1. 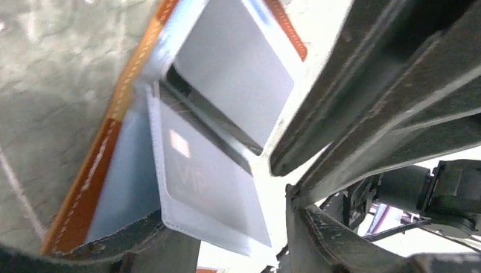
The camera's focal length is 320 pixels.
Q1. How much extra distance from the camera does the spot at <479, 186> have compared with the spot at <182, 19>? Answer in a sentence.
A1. The spot at <479, 186> sits 0.191 metres further back.

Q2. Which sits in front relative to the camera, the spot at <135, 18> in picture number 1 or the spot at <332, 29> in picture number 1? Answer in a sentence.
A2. The spot at <135, 18> in picture number 1 is closer to the camera.

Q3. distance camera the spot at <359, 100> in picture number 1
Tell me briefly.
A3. Approximately 0.110 metres.

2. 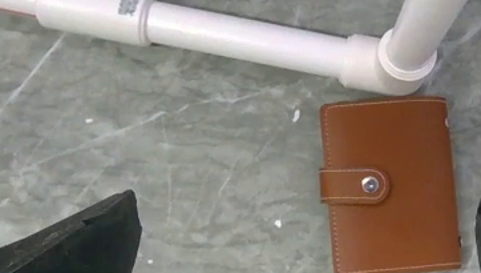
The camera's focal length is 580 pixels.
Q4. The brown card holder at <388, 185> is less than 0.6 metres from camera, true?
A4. Yes.

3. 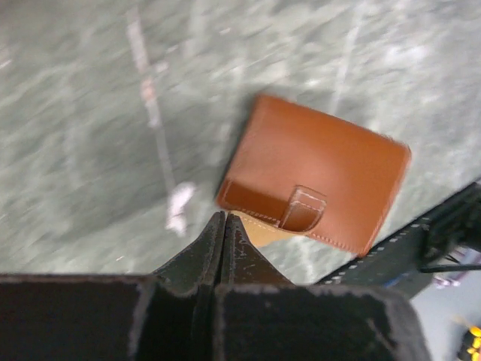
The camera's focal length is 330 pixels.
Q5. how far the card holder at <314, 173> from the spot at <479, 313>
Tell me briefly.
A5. Looks like 0.718 metres.

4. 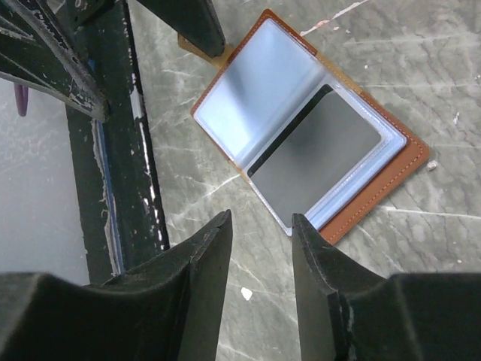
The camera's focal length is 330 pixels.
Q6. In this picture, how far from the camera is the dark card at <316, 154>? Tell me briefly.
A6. Maybe 0.210 metres.

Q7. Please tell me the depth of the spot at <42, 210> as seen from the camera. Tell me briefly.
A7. About 0.427 metres from the camera.

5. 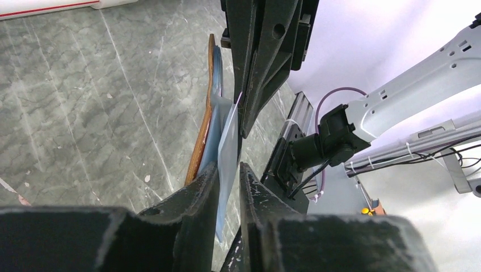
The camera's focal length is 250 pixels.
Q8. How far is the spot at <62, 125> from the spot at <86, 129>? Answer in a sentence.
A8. The distance is about 0.019 metres.

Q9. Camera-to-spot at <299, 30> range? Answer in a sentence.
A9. It's 0.191 metres away.

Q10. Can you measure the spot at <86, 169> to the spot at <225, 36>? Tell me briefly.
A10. Looks like 0.172 metres.

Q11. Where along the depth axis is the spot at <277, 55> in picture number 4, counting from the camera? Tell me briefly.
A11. Depth: 0.230 metres.

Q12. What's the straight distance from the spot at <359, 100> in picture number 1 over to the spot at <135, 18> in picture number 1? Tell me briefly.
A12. roughly 0.090 metres

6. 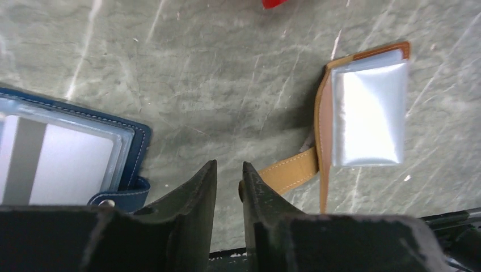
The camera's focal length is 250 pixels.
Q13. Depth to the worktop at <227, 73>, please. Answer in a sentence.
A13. It's roughly 0.175 metres from the lens.

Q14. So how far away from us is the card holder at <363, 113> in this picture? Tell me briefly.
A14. Roughly 0.214 metres.

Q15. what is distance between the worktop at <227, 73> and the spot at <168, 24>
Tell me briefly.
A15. Roughly 0.049 metres in a straight line.

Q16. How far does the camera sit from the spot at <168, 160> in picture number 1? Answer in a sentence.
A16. The spot at <168, 160> in picture number 1 sits about 0.113 metres away.

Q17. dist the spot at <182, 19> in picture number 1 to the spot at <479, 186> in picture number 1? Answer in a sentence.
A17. I get 0.358 metres.

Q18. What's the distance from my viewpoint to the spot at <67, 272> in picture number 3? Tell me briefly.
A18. Maybe 0.156 metres.

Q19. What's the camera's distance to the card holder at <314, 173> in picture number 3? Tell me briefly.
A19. Roughly 0.185 metres from the viewpoint.

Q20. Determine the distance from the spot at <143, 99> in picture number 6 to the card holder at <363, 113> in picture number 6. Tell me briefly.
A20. Around 0.181 metres.

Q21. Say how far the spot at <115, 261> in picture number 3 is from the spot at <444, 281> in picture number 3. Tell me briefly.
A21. Looks like 0.457 metres.

